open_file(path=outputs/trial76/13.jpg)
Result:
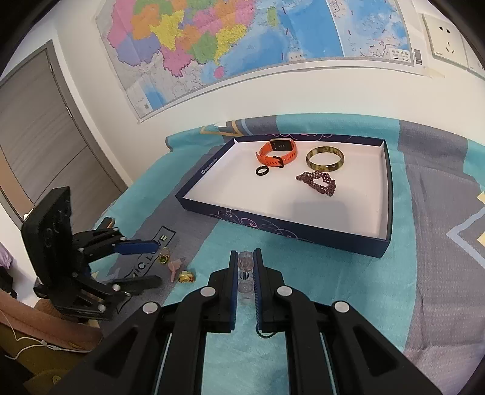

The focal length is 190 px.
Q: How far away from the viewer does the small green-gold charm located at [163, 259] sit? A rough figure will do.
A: 24 centimeters
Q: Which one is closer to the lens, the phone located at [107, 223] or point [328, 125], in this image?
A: Point [328, 125]
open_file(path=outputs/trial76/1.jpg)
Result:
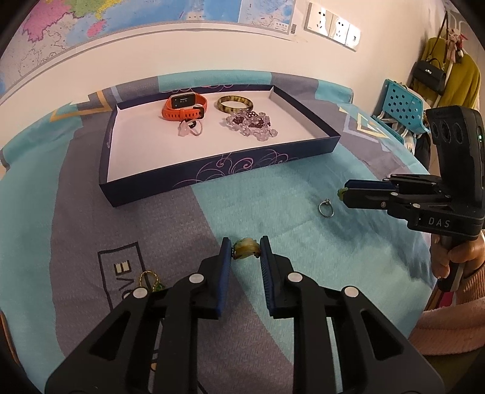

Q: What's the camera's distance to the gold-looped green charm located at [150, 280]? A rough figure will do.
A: 11 centimeters
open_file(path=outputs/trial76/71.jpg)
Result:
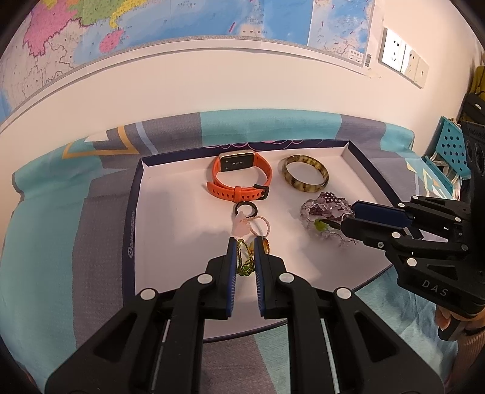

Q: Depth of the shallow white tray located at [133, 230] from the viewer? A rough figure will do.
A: 14 centimeters
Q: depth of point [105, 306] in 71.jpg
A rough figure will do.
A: 11 centimeters
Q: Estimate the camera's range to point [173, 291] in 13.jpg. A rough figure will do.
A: 20 centimeters
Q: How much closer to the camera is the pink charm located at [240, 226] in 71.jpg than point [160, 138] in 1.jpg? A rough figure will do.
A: 5 centimeters
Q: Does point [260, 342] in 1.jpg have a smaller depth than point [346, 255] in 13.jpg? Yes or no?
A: Yes
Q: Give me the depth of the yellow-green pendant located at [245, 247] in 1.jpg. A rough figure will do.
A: 12 centimeters
